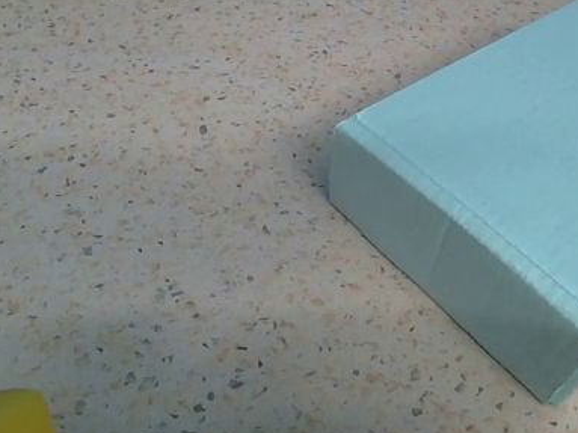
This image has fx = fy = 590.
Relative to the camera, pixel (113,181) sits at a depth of 22.2 centimeters.
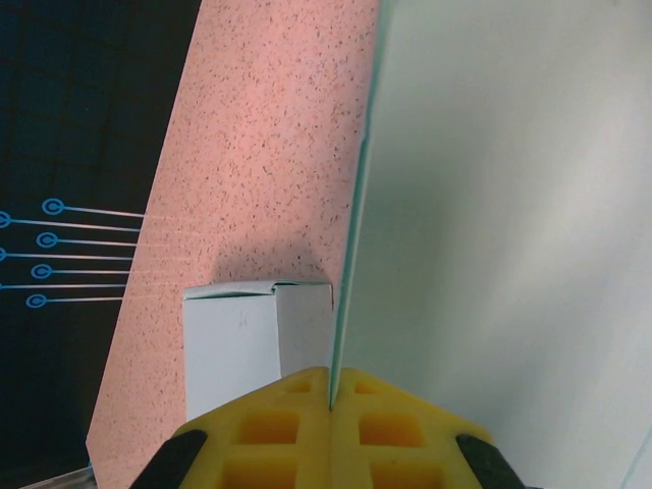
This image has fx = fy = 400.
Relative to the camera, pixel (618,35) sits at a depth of 14.4 centimeters.
